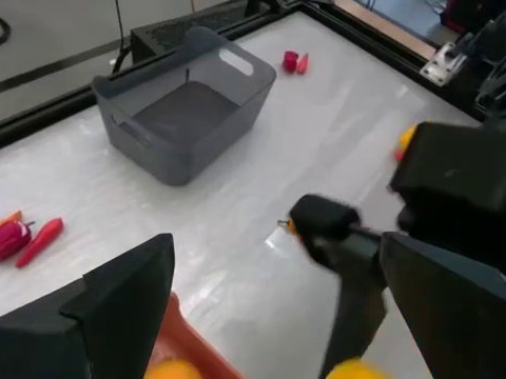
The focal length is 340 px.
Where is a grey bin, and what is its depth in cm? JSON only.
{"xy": [179, 106], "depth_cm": 47.4}
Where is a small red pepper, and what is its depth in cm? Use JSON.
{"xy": [53, 227], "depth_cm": 32.8}
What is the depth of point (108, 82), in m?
0.383
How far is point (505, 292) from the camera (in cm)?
6.5
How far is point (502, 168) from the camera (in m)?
0.129
